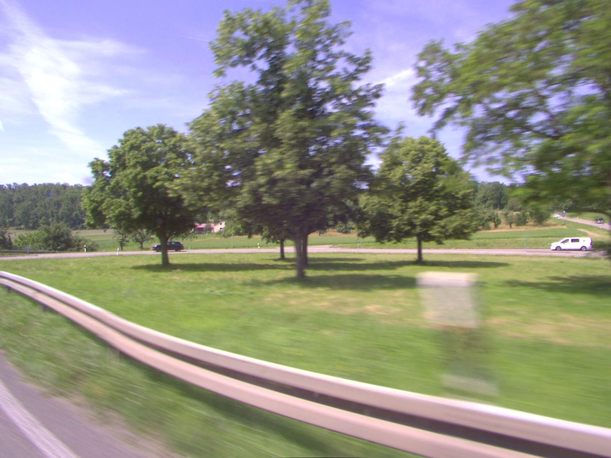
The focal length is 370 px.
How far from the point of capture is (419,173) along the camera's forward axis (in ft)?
104

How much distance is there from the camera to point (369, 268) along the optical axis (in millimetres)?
28872

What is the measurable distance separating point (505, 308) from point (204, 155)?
12010 mm

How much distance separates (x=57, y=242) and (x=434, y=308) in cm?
7268

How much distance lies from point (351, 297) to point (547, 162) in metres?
9.26

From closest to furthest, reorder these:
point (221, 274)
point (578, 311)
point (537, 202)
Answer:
1. point (578, 311)
2. point (537, 202)
3. point (221, 274)

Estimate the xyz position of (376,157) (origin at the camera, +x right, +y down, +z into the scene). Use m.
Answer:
(2.84, -2.75, 14.93)

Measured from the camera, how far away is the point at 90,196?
2696cm

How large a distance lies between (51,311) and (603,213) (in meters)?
20.8

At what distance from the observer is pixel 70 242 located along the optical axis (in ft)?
219

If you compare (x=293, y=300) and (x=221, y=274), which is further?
(x=221, y=274)

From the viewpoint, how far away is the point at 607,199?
14.9 m

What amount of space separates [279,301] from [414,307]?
13.3 feet

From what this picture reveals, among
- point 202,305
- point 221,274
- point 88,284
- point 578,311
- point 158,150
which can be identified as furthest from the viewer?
point 158,150

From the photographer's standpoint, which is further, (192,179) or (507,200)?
(507,200)

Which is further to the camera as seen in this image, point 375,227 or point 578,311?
point 375,227

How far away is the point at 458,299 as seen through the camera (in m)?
12.1

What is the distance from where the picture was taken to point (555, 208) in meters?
18.6

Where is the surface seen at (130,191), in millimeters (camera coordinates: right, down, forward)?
(-11552, -2392, 25280)

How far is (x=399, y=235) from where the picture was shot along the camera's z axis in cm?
3197

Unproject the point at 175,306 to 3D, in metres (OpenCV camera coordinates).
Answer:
(-2.90, 1.68, 8.49)

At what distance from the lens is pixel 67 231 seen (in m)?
67.8

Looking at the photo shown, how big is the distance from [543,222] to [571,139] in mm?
9247
